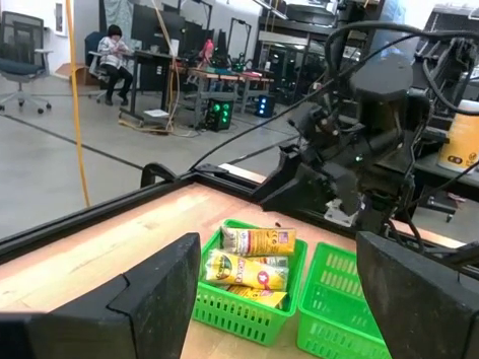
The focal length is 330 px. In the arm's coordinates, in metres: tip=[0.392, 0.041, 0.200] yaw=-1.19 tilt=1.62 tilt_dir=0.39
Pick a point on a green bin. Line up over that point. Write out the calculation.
Green bin: pixel (255, 320)
Spot straight below the gripper: below the image
Error right in the image: about 0.033 m
Error up in the image: about 0.165 m
Image right, in the arm's axes = (cos(yaw), sin(yaw)) = (cos(-1.19), sin(-1.19)) = (0.372, -0.928)
Image up, in the arm's axes = (-sin(yaw), cos(yaw)) = (0.928, 0.372)
Move = error right * image right + error up * image up = 0.033 * (0.372, -0.928) + 0.165 * (0.928, 0.372) = (0.165, 0.031) m
New position = tip + move = (0.392, 0.041) + (0.165, 0.031) = (0.557, 0.072) m
Length of the move = sqrt(0.165^2 + 0.031^2) = 0.168 m
Lined up before the move (within 0.02 m)? 0.168 >= 0.02, so no
